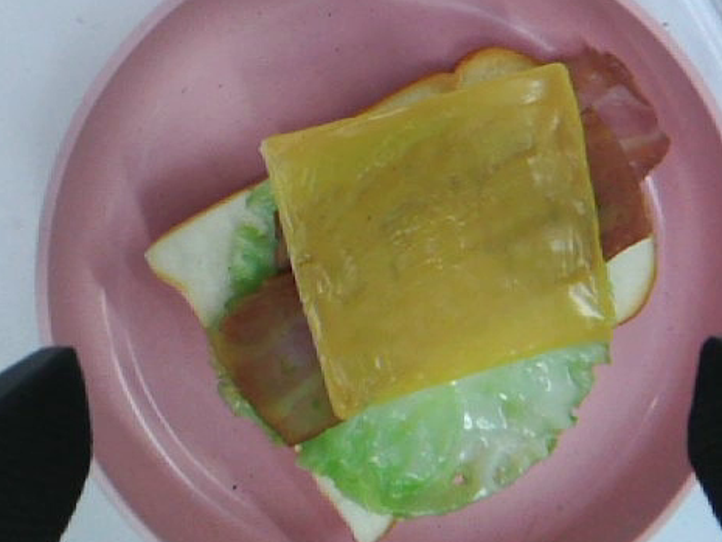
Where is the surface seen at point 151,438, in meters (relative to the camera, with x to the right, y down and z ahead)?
(-0.062, 0.049, 0.238)

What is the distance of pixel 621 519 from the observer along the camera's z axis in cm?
24.4

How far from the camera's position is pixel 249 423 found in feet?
0.804

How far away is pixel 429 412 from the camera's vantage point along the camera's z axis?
0.749 feet

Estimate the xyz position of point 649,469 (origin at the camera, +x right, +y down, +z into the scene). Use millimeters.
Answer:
(91, 62, 247)

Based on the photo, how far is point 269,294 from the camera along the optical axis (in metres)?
0.215

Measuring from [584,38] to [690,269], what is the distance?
0.270 feet

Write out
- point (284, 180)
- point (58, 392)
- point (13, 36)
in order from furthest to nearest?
point (13, 36) → point (284, 180) → point (58, 392)

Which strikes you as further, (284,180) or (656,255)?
(656,255)

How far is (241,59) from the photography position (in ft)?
0.758

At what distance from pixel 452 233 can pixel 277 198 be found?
0.050 metres

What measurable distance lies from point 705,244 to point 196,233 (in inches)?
6.24

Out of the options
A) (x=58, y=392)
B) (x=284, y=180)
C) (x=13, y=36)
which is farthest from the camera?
(x=13, y=36)

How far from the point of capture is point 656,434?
0.250 m

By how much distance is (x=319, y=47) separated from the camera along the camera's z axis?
23.5 cm

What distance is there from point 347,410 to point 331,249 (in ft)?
0.150

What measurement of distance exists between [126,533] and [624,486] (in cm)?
15.7

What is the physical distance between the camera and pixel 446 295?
8.54 inches

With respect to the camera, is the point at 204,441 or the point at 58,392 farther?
the point at 204,441

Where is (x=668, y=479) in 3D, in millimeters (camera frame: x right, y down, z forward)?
(95, 63, 241)

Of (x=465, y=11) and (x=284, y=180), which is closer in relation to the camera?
(x=284, y=180)

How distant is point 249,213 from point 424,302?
0.055 m

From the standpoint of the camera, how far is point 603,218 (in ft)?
0.717
